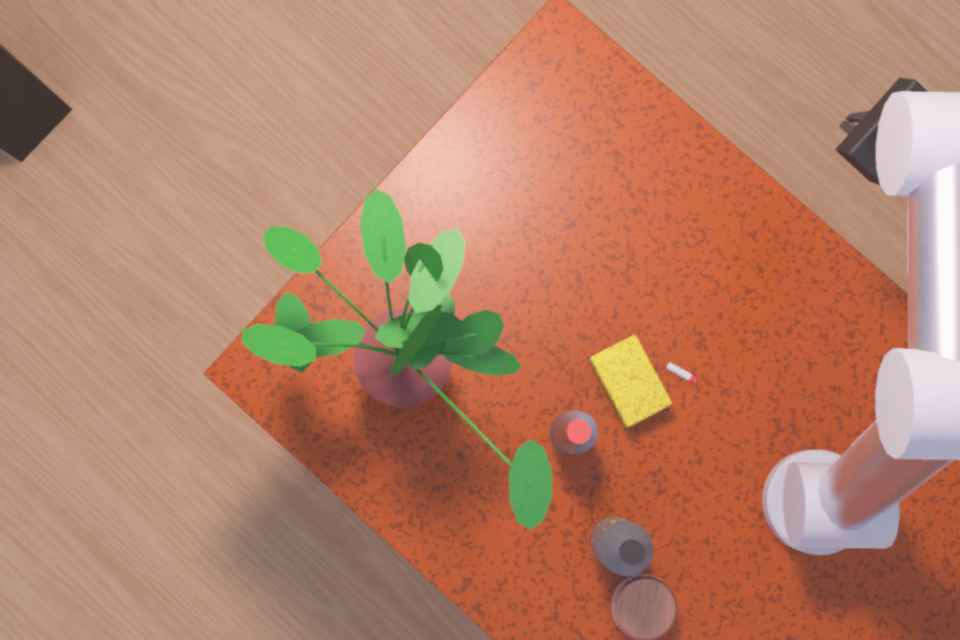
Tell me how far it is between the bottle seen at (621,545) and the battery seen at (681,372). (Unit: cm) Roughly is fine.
30 cm.
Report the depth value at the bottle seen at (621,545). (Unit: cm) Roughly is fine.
141 cm.
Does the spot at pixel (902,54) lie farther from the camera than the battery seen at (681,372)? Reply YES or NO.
YES.
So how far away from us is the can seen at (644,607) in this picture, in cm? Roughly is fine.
154 cm.
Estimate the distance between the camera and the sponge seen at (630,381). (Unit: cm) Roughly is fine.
157 cm.
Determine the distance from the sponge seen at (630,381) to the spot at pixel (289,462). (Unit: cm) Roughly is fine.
87 cm.
